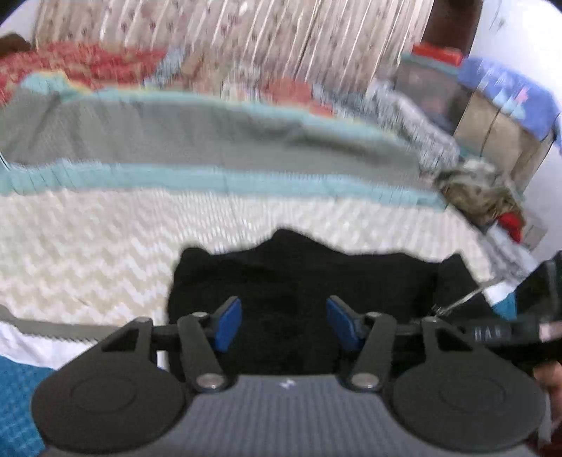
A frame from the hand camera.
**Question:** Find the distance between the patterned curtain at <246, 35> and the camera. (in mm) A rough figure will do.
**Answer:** 987 mm

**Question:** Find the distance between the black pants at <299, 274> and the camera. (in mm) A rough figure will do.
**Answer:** 300 mm

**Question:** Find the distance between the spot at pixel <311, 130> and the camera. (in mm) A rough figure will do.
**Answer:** 702 mm

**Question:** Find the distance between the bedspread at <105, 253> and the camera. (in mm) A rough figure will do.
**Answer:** 261 mm

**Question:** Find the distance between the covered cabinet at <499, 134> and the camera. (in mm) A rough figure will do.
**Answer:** 714 mm

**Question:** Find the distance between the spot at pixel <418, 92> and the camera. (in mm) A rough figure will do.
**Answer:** 1089 mm

